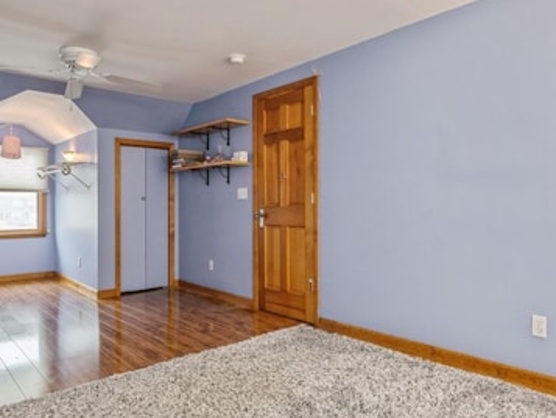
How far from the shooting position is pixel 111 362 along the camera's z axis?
3.08 metres

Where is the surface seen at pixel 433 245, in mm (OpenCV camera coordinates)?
(1108, 258, 3084)

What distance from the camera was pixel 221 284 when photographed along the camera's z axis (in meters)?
5.12

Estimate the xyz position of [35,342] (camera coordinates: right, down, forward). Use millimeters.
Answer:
(-1938, 1062, 3549)

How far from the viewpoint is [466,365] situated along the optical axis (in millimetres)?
2873

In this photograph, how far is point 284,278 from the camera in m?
4.31

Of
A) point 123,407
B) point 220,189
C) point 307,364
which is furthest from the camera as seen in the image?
point 220,189

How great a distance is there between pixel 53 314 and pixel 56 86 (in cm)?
238

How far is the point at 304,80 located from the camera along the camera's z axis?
159 inches

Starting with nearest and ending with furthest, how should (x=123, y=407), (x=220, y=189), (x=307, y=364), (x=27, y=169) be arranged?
(x=123, y=407) → (x=307, y=364) → (x=220, y=189) → (x=27, y=169)

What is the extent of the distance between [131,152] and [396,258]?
3699 millimetres

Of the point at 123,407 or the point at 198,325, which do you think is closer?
the point at 123,407

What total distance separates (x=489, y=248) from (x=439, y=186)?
0.54 metres

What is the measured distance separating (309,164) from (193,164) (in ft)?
5.86

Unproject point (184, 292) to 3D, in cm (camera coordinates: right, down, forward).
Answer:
(-117, 105, 556)

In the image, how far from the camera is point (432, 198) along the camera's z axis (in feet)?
10.1

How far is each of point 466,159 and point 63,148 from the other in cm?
542

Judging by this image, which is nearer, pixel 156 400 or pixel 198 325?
pixel 156 400

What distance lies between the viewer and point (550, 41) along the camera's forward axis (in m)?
2.51

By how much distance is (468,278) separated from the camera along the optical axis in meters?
2.89

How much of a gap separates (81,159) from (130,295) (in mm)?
1811

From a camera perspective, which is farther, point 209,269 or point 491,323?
point 209,269

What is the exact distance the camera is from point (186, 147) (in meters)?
5.80
